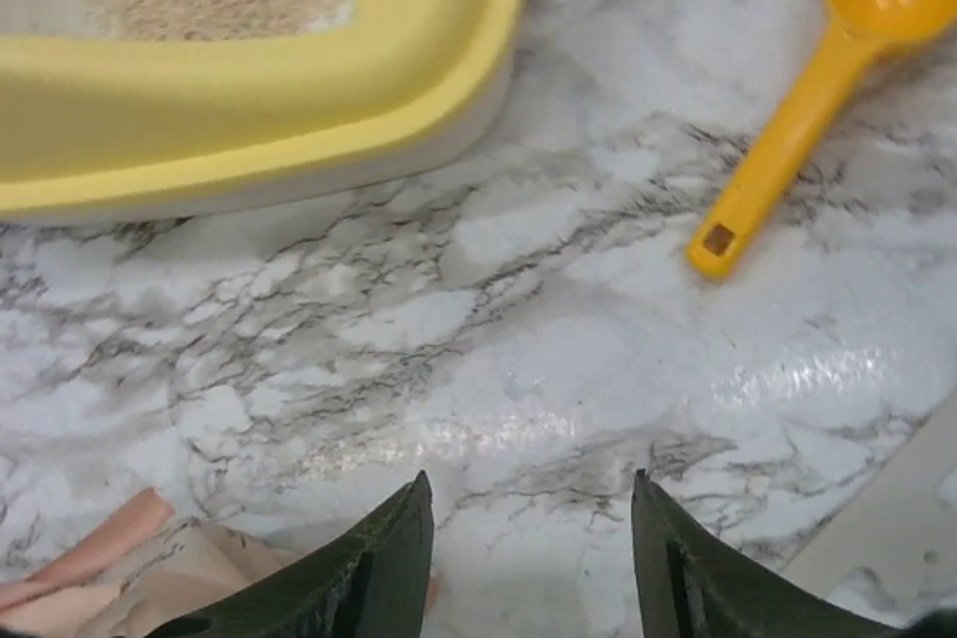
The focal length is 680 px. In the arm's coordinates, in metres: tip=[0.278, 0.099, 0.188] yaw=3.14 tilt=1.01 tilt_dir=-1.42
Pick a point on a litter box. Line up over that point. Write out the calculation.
Litter box: pixel (122, 130)
Spot straight below the gripper: (634, 496)
Offset right in the image ≈ -0.186 m
Offset up in the image ≈ 0.147 m
Image right, in the arm's axes = (cos(yaw), sin(yaw)) = (cos(3.14), sin(3.14)) = (-1.000, 0.002)
Image up, in the arm's axes = (-sin(yaw), cos(yaw)) = (-0.002, -1.000)
Move = offset right × image right + offset up × image up = -0.186 × (-1.000, 0.002) + 0.147 × (-0.002, -1.000) = (0.186, -0.147) m
Target = tip + move = (0.278, 0.099) + (0.186, -0.147) = (0.464, -0.048) m
Length of the move = √(0.186² + (-0.147)²) = 0.237 m
Lined up already (within 0.02 m)? 0.237 ≥ 0.02, so no
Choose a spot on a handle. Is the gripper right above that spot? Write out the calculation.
Handle: pixel (841, 59)
Spot straight below the gripper: (634, 496)
Offset right in the image ≈ 0.095 m
Offset up in the image ≈ 0.177 m
Image right, in the arm's axes = (cos(yaw), sin(yaw)) = (cos(3.14), sin(3.14)) = (-1.000, 0.002)
Image up, in the arm's axes = (-sin(yaw), cos(yaw)) = (-0.002, -1.000)
Move = offset right × image right + offset up × image up = 0.095 × (-1.000, 0.002) + 0.177 × (-0.002, -1.000) = (-0.095, -0.177) m
Target = tip + move = (0.278, 0.099) + (-0.095, -0.177) = (0.183, -0.078) m
Length of the move = √((-0.095)² + (-0.177)²) = 0.201 m
Lined up (within 0.02 m)? 0.201 ≥ 0.02, so no
